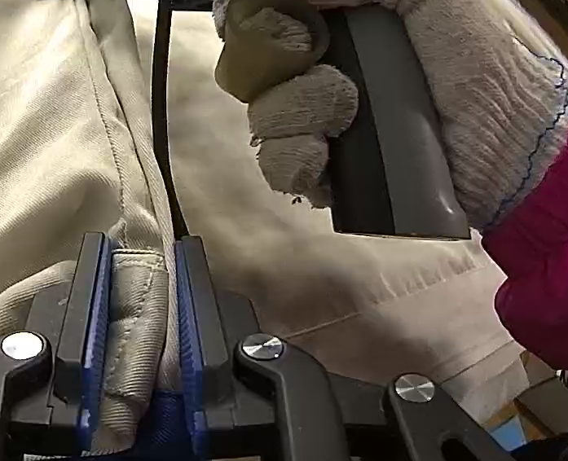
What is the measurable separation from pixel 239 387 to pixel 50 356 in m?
0.031

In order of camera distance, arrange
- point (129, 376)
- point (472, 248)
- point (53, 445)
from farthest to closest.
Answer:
point (472, 248), point (129, 376), point (53, 445)

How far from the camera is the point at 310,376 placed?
7.8 cm

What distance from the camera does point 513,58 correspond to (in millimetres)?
127

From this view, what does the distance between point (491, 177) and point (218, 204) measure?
12.8cm

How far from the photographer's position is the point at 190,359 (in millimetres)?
83

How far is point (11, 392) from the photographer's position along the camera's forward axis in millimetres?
65

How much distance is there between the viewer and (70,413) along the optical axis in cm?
6.8

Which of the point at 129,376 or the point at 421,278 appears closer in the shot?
the point at 129,376

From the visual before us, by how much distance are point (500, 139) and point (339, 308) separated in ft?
0.384

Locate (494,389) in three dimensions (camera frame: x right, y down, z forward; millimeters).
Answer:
(118, 89, 247)

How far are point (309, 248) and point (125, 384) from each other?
139 mm

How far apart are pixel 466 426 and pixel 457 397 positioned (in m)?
0.182

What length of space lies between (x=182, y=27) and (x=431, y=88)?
190 mm

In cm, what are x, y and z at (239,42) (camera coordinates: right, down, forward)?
(-1.1, -5.1, 13.1)

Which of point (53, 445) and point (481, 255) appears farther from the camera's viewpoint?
point (481, 255)

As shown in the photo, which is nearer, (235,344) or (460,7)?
(235,344)

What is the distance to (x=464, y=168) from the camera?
0.438 feet

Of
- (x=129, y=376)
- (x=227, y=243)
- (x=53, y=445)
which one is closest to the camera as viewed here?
(x=53, y=445)

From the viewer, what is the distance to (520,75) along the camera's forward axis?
0.420 ft

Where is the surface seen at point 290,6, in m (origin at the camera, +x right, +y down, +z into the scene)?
(0.004, -0.058, 0.123)

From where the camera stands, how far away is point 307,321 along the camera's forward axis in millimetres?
218

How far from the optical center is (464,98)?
130 mm
